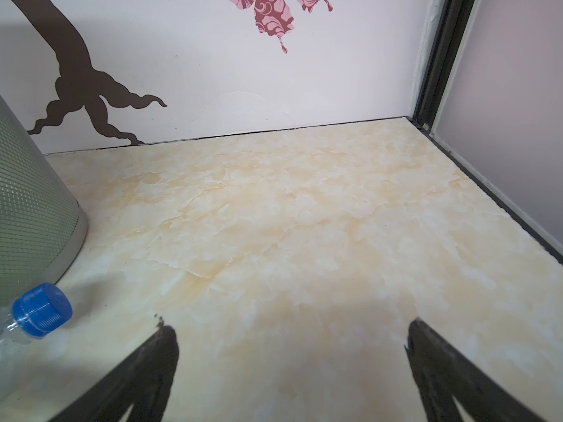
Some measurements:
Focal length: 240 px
**Looking at this frame, how far are the fingertips from the blue cap?**
around 0.192 m

